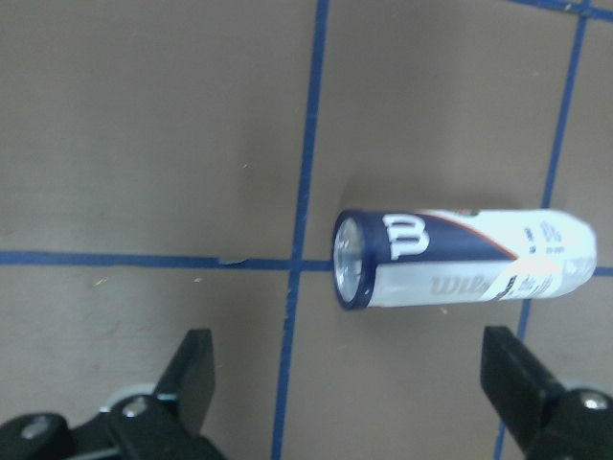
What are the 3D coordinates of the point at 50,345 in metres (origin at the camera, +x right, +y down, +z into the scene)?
(-0.162, 0.072, 0.274)

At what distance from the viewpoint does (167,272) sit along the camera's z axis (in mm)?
297

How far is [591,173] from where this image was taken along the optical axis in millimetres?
472

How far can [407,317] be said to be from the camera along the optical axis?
396mm

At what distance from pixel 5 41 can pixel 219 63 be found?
116 millimetres

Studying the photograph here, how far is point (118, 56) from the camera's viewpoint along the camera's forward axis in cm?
26.3

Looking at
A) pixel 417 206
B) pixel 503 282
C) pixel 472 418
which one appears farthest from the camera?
pixel 472 418

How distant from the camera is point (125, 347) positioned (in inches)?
11.58

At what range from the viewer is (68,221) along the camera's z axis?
26.7 centimetres

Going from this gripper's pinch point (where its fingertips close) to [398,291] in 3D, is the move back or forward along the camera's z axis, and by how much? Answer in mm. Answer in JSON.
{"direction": "forward", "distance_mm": 136}

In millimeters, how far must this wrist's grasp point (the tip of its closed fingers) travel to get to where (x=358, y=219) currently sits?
147

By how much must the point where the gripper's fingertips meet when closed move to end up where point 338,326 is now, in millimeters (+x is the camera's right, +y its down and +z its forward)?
(8, 41, 207)

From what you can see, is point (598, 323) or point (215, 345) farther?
point (598, 323)

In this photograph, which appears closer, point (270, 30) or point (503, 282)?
point (270, 30)

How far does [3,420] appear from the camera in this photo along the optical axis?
10.62 inches

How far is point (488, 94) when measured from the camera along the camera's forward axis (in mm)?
391

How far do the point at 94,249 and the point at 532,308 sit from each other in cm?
41.9

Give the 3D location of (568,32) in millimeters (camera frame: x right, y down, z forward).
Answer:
(239, -185, 420)

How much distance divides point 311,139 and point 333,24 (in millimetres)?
82

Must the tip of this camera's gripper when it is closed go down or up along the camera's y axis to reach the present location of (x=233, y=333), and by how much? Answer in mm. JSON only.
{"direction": "down", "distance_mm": 37}

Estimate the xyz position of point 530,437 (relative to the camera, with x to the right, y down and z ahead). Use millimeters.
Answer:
(53, 51, 109)

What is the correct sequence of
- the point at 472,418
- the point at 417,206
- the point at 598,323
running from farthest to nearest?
the point at 598,323, the point at 472,418, the point at 417,206

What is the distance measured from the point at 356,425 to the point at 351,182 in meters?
0.21

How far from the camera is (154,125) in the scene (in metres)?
0.28

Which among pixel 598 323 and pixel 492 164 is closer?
pixel 492 164

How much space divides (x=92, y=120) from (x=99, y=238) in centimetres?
7.1

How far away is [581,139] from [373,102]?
25.5cm
